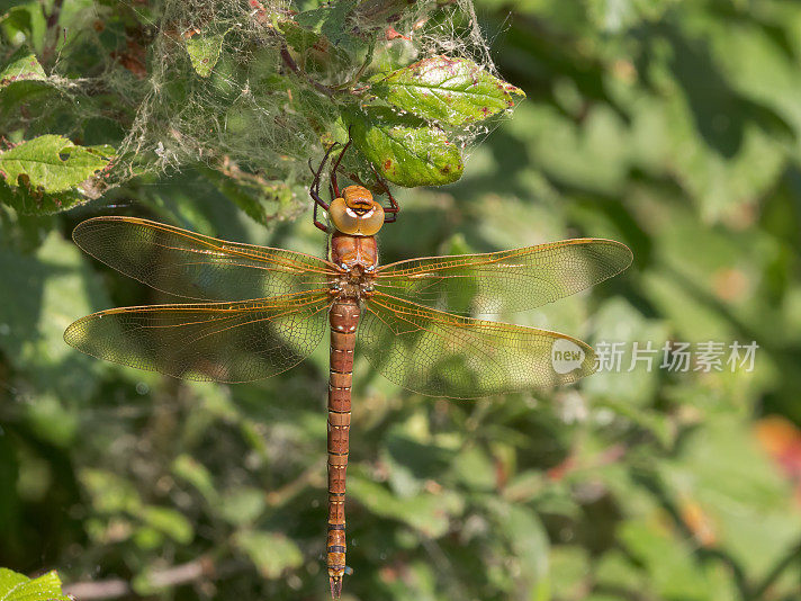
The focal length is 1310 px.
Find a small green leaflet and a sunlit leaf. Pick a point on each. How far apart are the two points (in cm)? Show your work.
Small green leaflet: at (447, 90), depth ≈ 20.7 cm
Sunlit leaf: at (50, 173), depth ≈ 20.9 cm
Gap across the image ≈ 6.5 cm
Depth gap = 20.9 - 20.7 = 0.2 cm
Distance = sqrt(gap across the image^2 + depth gap^2) = sqrt(6.5^2 + 0.2^2) = 6.5 cm
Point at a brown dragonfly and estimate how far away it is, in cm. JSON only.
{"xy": [352, 303], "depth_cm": 26.2}
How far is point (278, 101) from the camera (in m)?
0.218
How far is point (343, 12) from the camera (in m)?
0.208
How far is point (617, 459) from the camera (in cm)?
31.6
